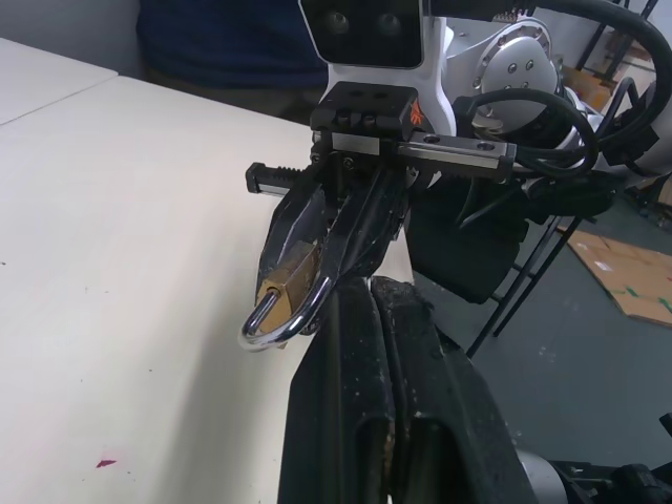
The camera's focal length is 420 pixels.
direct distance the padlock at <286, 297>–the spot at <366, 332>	4.3 cm
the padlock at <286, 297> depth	10.9 cm
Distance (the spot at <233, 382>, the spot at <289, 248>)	13.2 cm
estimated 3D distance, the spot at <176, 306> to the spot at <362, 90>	17.5 cm
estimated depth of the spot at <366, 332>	7.0 cm
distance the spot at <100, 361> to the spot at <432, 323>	20.5 cm
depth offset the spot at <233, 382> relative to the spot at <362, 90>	6.9 cm
